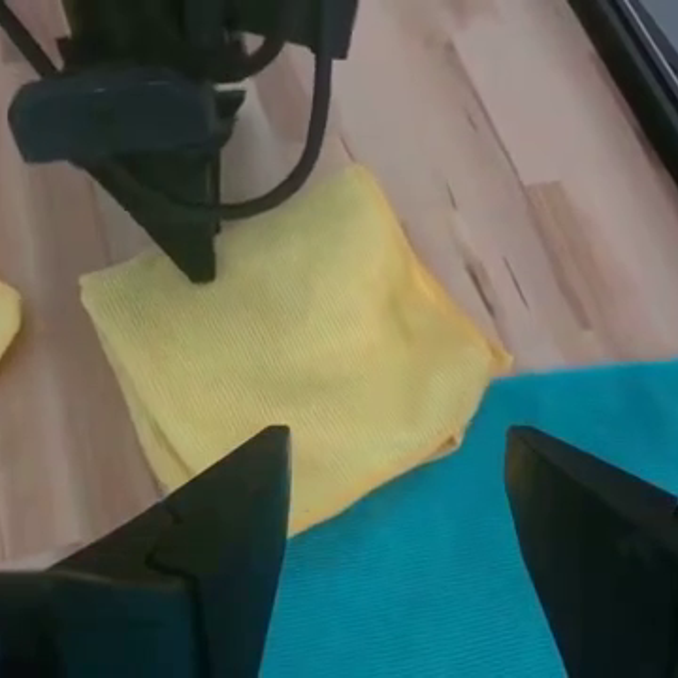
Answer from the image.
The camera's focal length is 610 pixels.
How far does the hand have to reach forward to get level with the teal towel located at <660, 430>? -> 17.1 cm
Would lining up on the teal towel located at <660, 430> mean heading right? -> yes
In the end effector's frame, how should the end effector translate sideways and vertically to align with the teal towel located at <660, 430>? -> right by 14.6 cm; down by 9.0 cm
